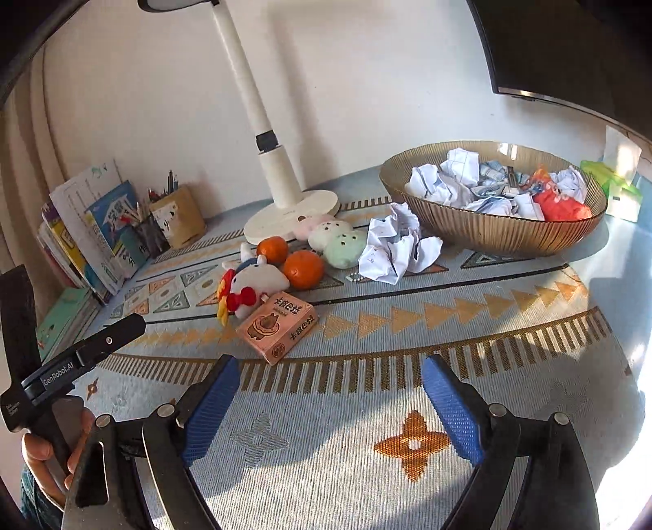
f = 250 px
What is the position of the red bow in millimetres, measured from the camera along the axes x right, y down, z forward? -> (-71, 7, 213)
